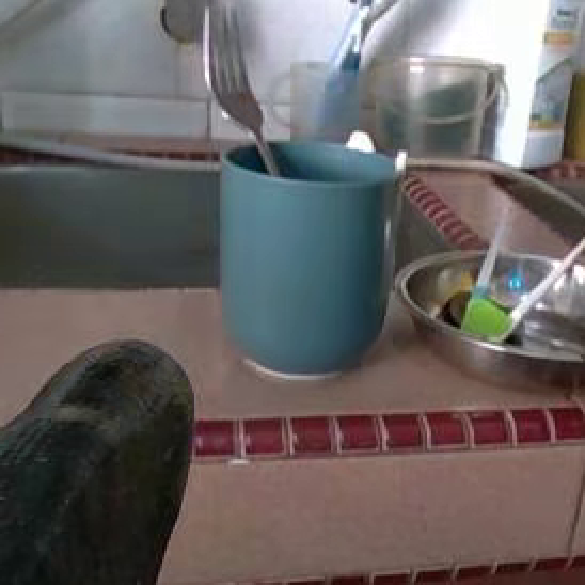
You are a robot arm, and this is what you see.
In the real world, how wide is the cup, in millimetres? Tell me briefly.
Just about 75 millimeters.

